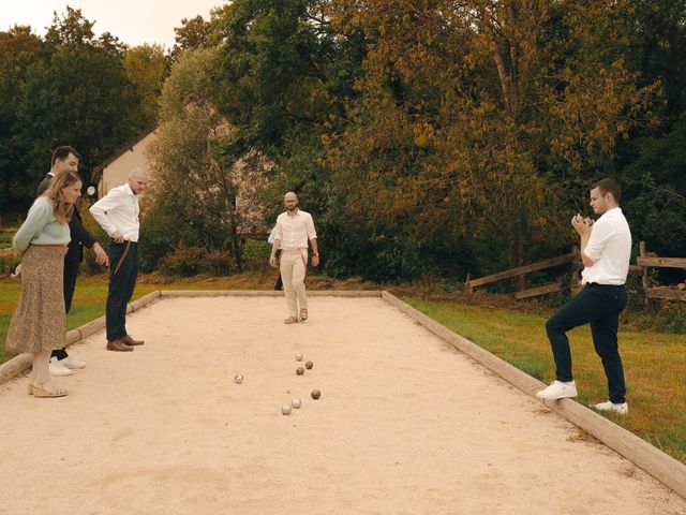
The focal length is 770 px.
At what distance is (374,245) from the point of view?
22.9 metres

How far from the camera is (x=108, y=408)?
6711 mm

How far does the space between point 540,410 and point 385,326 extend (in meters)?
5.75

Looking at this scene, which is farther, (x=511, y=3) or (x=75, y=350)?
(x=511, y=3)

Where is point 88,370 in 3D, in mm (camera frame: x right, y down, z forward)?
(-2758, 1225, 8359)

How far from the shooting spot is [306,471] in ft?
16.4

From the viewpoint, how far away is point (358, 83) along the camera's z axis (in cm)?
1869

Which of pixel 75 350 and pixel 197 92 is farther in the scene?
pixel 197 92

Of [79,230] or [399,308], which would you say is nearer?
[79,230]

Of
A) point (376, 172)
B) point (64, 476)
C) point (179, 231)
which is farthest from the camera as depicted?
point (179, 231)

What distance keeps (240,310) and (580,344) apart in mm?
6357

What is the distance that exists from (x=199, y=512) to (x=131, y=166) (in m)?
44.7

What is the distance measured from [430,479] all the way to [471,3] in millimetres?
14741

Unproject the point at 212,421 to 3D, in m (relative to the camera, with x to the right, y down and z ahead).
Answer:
(-1.06, 1.34, 6.30)

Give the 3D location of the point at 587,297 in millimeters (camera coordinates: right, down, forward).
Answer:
(1964, 322, 6188)

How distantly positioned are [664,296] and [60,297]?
495 inches

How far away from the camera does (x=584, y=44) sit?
68.5ft

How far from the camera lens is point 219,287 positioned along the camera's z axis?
23109mm

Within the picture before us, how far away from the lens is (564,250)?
23188 millimetres

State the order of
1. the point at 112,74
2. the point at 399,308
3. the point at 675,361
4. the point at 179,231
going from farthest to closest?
the point at 112,74 → the point at 179,231 → the point at 399,308 → the point at 675,361

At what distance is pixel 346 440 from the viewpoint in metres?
5.77

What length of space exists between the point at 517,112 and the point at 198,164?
41.0 feet

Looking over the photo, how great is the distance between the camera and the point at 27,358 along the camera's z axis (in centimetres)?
828
